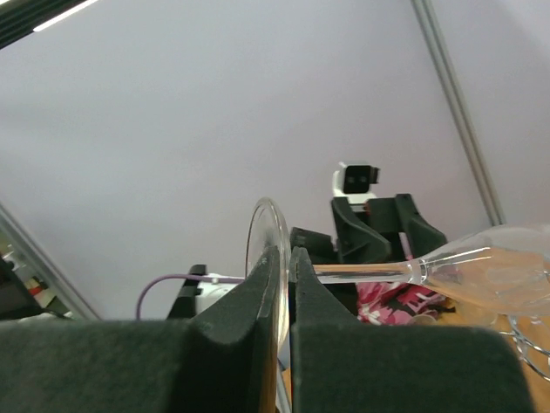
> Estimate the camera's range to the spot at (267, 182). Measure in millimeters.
896 millimeters
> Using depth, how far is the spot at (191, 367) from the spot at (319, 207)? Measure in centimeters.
90.3 centimeters
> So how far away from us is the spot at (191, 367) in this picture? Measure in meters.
0.037 meters
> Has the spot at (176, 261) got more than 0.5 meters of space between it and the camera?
Yes
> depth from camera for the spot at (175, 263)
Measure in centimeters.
91.3 centimeters
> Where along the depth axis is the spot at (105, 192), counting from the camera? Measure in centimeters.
84.7 centimeters
